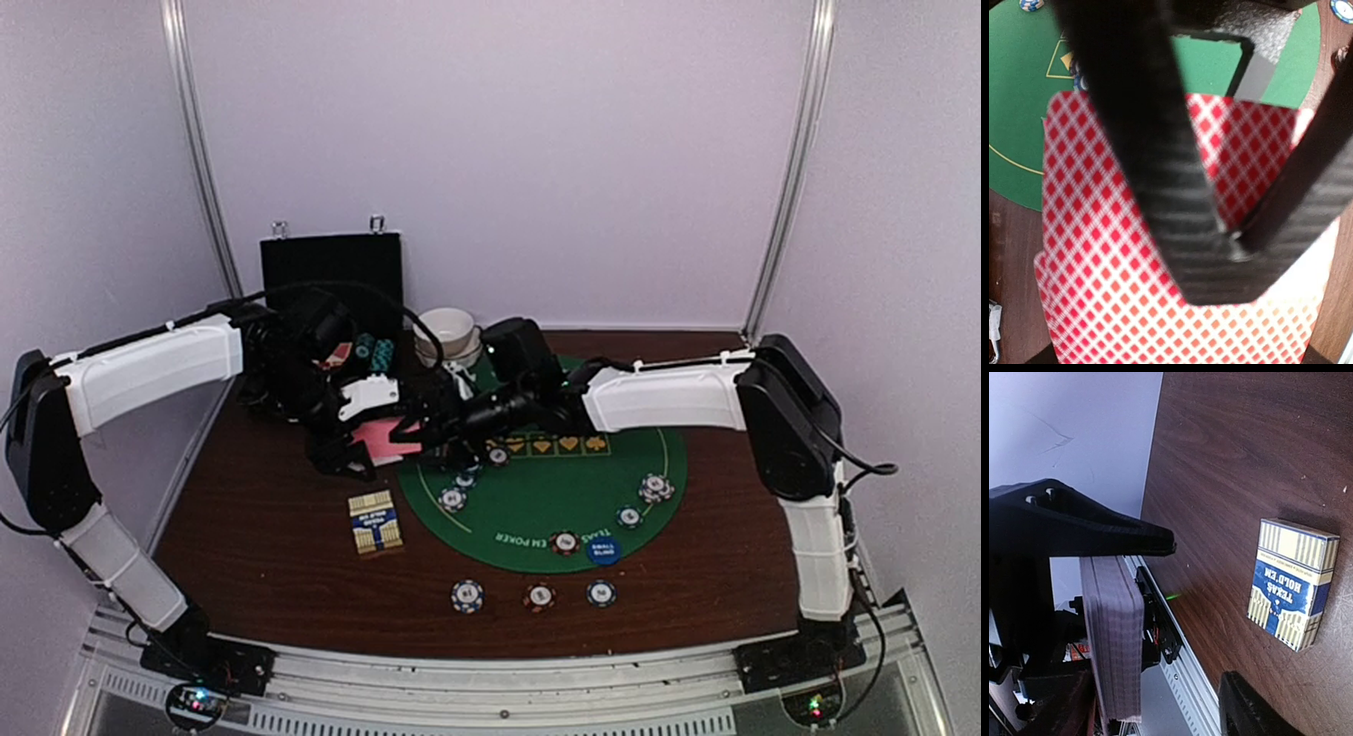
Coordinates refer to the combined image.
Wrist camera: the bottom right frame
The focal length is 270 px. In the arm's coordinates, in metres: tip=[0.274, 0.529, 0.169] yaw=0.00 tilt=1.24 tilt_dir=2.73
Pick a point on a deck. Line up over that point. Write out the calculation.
Deck: pixel (1113, 640)
Spot straight below the gripper: (1157, 687)
Offset right in the picture ~ 0.008 m (measured in the arm's xy plane; from this camera angle, the point appears left of the landing spot)
Offset up in the picture ~ 0.025 m
Picture right, in the arm's axes = (cos(yaw), sin(yaw)) = (cos(0.00), sin(0.00)) = (1.000, 0.000)
Picture up, in the arm's axes = (-sin(yaw), cos(yaw)) = (0.000, 1.000)
Move = offset right * picture right + offset up * picture up = 0.008 * (1.000, 0.000) + 0.025 * (0.000, 1.000) = (0.008, 0.025) m
New position = tip + move = (0.274, 0.529) + (0.008, 0.025) = (0.282, 0.554) m
Distance to move = sqrt(0.008**2 + 0.025**2) = 0.026 m
Lined up before moving (within 0.02 m)? 0.026 >= 0.02, so no
